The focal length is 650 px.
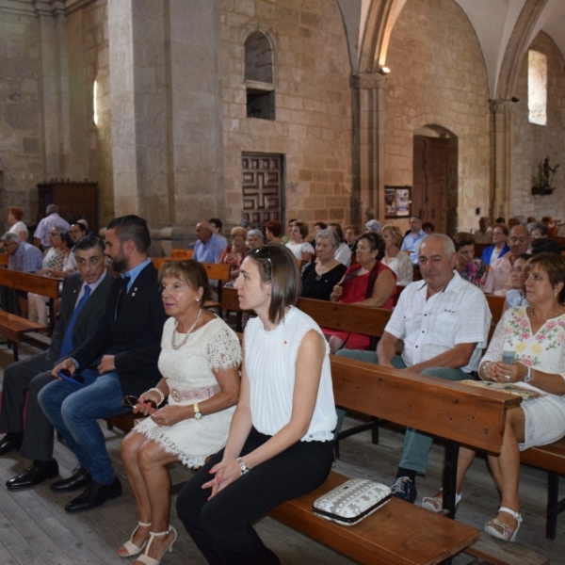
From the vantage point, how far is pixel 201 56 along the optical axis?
31.6 feet

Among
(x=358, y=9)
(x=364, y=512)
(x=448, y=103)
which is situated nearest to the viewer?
(x=364, y=512)

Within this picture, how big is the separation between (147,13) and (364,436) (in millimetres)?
7508

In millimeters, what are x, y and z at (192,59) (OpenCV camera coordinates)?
(-1317, -3262, 9555)

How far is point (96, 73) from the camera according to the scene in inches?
520

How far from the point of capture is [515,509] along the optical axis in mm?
2857

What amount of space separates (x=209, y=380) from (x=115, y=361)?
72 cm

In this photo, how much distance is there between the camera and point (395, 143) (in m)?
14.2

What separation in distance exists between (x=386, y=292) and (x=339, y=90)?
9.06 m

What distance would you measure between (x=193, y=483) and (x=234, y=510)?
273 mm

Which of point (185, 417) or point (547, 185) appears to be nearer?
point (185, 417)

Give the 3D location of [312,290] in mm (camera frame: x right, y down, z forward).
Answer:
(252, 68, 5547)

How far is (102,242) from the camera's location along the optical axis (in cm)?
402

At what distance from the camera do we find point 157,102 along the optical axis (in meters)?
9.56

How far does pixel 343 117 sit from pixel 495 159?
5.92m

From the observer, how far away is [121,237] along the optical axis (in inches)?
141

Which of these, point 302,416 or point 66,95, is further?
point 66,95

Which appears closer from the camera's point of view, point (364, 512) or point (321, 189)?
point (364, 512)

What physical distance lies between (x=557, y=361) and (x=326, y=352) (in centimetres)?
126

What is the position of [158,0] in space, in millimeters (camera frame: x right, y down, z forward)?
(-1793, -4084, 9445)

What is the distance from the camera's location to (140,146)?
9703 mm

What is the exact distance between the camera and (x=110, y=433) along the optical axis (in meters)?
4.53

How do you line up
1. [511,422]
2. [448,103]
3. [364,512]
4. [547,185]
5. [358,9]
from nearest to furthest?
1. [364,512]
2. [511,422]
3. [358,9]
4. [448,103]
5. [547,185]
